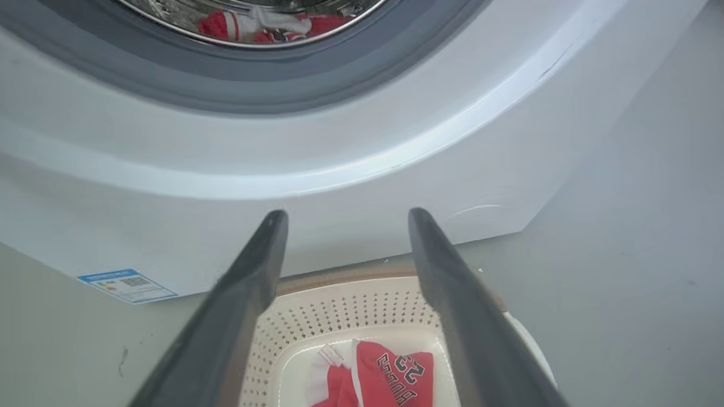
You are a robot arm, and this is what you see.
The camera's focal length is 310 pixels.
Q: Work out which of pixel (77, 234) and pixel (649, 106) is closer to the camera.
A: Pixel (77, 234).
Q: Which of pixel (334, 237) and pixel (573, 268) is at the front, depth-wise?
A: Pixel (334, 237).
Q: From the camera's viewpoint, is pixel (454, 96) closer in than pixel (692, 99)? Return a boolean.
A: True
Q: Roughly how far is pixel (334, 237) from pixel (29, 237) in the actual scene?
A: 30.1 cm.
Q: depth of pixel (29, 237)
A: 27.1 cm.
